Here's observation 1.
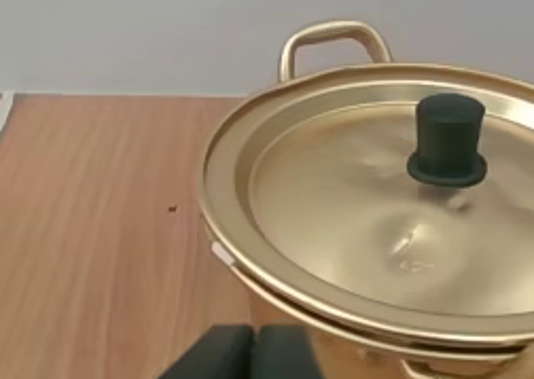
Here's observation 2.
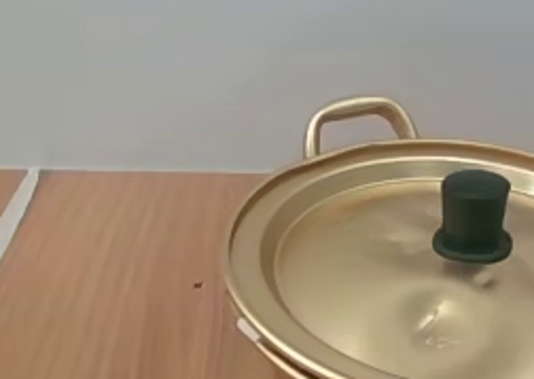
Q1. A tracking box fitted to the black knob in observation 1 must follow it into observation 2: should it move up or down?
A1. down

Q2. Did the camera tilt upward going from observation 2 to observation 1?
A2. no

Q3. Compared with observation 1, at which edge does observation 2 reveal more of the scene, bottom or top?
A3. top

